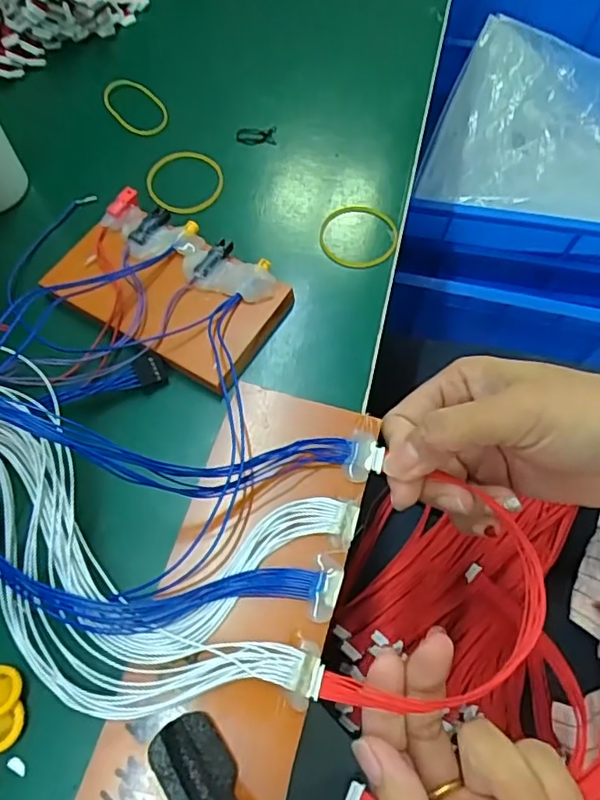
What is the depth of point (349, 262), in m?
0.341
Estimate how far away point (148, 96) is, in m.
0.392
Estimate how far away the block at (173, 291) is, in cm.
31.8
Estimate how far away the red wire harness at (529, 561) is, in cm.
25.3
